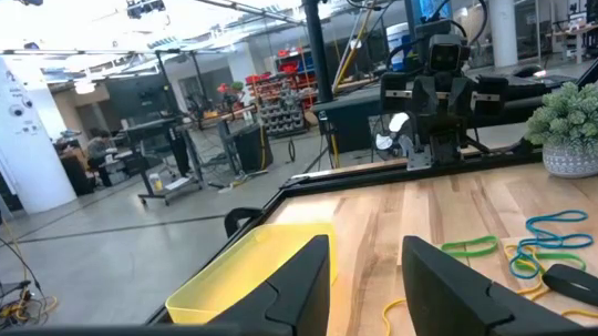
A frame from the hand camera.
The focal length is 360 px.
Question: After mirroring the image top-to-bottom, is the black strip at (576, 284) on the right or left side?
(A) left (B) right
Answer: (B)

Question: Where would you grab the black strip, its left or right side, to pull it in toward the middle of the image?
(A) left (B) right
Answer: (A)

